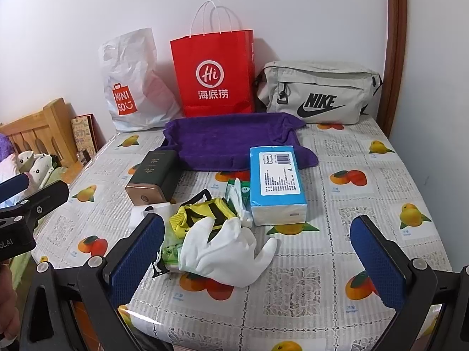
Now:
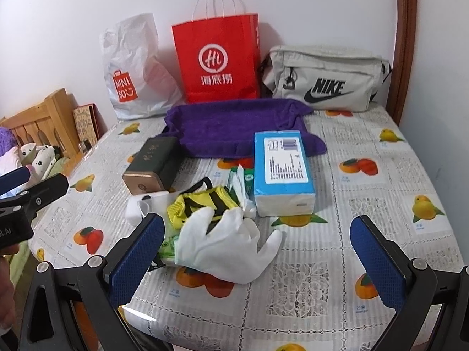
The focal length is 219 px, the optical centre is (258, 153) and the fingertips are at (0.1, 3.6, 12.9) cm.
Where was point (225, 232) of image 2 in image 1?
[225, 240]
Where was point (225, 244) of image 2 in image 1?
[225, 251]
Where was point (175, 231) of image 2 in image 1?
[179, 239]
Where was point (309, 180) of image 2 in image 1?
[301, 192]
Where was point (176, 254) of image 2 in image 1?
[179, 261]
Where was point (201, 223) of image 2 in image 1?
[202, 232]
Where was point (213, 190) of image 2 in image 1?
[212, 202]
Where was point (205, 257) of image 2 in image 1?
[206, 263]
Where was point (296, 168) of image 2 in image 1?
[289, 181]
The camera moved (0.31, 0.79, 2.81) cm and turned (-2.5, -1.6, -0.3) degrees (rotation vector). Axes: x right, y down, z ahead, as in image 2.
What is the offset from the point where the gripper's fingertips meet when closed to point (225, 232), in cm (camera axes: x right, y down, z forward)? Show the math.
Same point in image 1: (225, 240)
Lens distortion: small
Without the rotation = (225, 240) rotated by (2.5, 1.6, 0.3) degrees = (231, 229)
Shift in x = 231 - 225 = 6 px, too small to triangulate
Depth by eye ≈ 26.0 cm
Right of the camera ≈ -4.1 cm
Down from the camera ≈ 10.0 cm
From the fingertips = (right, down, depth) - fingertips = (-4.1, 10.0, 26.0) - (0.1, 3.6, 12.9) = (-4.2, 6.4, 13.1) cm
Would the fingertips close on that exact spot? no
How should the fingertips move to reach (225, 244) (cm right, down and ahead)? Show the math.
Same point in image 1: (225, 251)
Lens distortion: small
Without the rotation = (225, 251) rotated by (2.5, 1.6, 0.3) degrees = (231, 239)
Shift in x = 231 - 225 = 6 px, too small to triangulate
Depth by eye ≈ 25.5 cm
Right of the camera ≈ -4.1 cm
Down from the camera ≈ 11.5 cm
From the fingertips = (right, down, depth) - fingertips = (-4.1, 11.5, 25.5) - (0.1, 3.6, 12.9) = (-4.2, 7.9, 12.6) cm
Would the fingertips close on that exact spot? no
